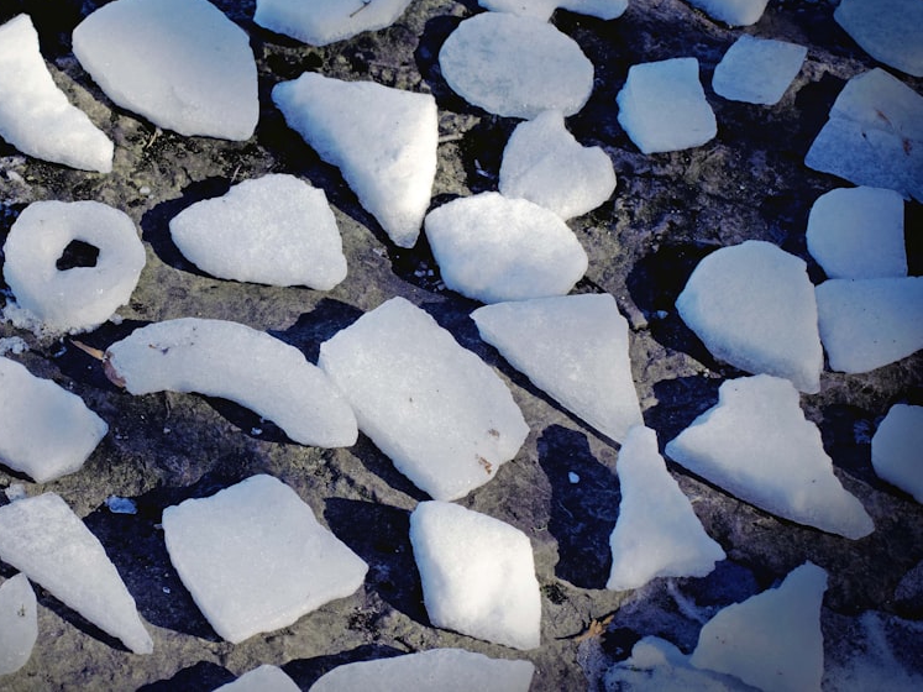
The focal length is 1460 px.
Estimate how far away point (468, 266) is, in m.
0.933
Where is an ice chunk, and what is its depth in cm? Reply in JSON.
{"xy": [236, 375], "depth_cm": 86.9}
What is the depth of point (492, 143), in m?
1.020
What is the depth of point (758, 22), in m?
1.130
